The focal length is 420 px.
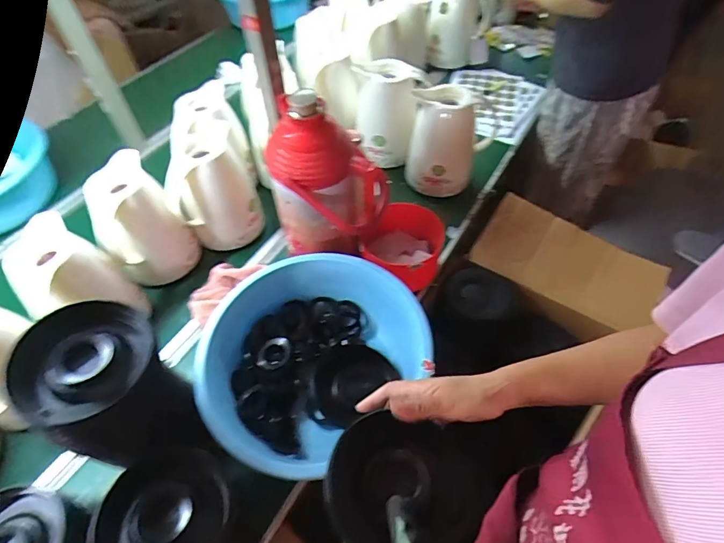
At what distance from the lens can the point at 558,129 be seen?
1204 mm

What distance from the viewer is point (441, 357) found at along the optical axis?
100.8 cm

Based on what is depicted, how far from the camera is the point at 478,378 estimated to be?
464 millimetres

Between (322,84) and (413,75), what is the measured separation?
0.328 metres

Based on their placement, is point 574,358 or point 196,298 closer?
point 574,358

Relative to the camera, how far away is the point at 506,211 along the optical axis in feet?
3.264

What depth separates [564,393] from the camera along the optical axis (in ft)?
1.453

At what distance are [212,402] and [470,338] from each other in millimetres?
583

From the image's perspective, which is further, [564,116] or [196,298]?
[564,116]

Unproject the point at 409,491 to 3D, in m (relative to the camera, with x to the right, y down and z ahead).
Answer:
(0.051, 0.236, 0.448)

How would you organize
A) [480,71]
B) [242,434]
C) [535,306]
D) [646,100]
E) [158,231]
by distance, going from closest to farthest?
[242,434] < [158,231] < [535,306] < [646,100] < [480,71]

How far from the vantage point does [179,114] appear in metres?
0.958

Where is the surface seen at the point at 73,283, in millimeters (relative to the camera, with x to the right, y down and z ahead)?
(-489, 20, 708)

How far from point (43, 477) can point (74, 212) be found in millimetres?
450

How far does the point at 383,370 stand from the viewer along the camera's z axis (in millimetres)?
788

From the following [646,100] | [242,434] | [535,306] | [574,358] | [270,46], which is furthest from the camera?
[646,100]

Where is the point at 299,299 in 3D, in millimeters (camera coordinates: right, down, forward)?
(-124, 55, 826)

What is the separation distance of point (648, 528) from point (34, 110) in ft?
6.442

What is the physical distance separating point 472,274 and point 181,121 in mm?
749

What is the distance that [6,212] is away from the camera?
1.097 m

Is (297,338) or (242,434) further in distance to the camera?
(297,338)

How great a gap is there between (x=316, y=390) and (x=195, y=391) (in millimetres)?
196

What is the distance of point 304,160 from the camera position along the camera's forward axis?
0.683 metres
